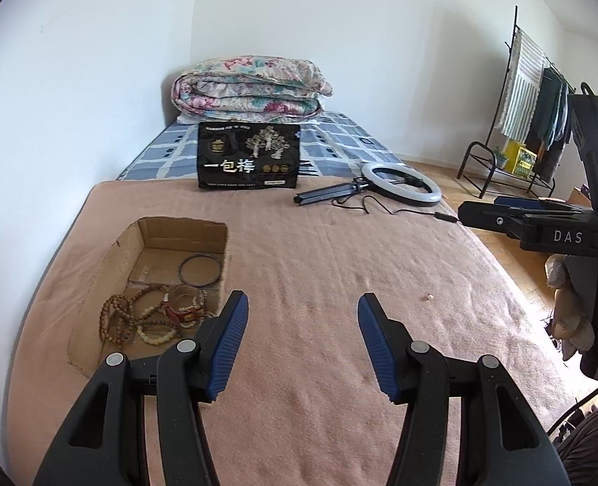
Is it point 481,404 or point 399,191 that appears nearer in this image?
point 481,404

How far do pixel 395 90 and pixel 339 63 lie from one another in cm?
46.4

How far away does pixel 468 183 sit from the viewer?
1753 mm

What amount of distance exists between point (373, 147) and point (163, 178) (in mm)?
850

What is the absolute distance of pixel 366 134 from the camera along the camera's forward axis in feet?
3.820

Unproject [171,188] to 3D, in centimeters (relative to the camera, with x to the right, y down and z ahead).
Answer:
(-29.9, -12.4, 52.8)

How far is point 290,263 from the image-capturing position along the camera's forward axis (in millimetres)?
408

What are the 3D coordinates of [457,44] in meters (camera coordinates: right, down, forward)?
(1.238, -1.530, 1.209)

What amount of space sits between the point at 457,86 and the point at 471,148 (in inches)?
21.07

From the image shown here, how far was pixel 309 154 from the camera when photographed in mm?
826

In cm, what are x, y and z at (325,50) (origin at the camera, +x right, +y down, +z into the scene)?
(16.3, -121.2, 125.4)

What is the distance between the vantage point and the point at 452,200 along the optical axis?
56.73 inches

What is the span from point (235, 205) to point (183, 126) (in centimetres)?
76.3

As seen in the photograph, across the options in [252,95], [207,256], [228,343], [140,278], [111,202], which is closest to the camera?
[228,343]

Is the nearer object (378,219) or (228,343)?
(228,343)

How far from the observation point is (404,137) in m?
1.739

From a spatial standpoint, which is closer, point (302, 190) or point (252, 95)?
point (302, 190)

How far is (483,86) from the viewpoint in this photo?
4.707ft

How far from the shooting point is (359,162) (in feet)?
2.678

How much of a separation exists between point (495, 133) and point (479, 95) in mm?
364

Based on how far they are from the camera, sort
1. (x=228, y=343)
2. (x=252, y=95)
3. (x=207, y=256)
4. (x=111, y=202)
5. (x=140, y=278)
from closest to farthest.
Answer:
(x=228, y=343) → (x=140, y=278) → (x=207, y=256) → (x=111, y=202) → (x=252, y=95)

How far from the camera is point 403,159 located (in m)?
1.872

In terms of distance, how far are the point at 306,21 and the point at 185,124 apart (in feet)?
3.269
